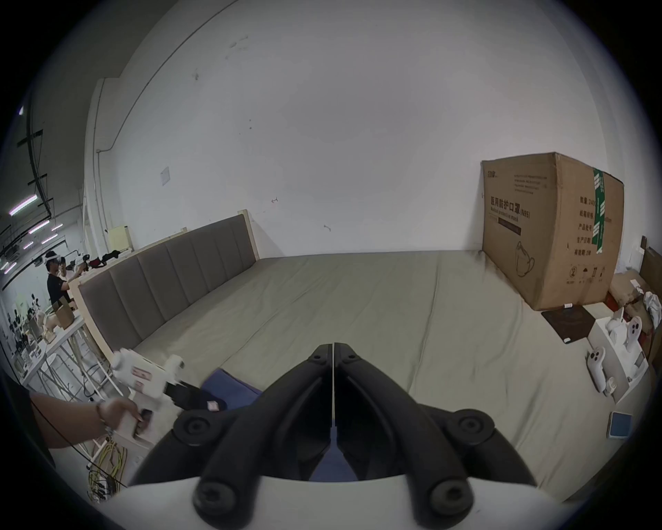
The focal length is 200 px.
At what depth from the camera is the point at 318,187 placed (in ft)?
3.599

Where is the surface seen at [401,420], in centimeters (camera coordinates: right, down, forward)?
(2.3, 5.0, 4.7)

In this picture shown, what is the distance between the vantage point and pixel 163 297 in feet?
2.314

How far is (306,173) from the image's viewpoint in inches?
42.52

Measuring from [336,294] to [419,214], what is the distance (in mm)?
646

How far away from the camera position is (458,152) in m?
0.771

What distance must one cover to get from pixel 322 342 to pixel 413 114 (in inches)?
44.17

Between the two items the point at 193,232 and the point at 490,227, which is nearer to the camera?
the point at 490,227

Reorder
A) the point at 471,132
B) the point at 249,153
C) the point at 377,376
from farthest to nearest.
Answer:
1. the point at 249,153
2. the point at 471,132
3. the point at 377,376

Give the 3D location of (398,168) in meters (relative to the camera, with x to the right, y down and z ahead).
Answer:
(0.355, -0.509, 0.918)

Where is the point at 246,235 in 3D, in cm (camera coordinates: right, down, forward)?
(-59.8, -21.0, 129.9)

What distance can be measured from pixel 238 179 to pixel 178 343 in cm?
114.4

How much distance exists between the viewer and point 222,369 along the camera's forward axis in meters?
0.440

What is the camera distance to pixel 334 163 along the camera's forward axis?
1.010m

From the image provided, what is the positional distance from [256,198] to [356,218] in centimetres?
70.5

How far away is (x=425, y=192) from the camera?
3.022 ft

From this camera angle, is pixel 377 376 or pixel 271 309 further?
pixel 271 309

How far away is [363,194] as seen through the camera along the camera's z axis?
3.389ft

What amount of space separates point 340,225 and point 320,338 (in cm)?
76.4

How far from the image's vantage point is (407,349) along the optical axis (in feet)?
1.434

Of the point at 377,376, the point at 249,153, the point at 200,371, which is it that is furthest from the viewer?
the point at 249,153

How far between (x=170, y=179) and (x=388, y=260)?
2.153 meters

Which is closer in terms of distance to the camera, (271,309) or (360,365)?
(360,365)
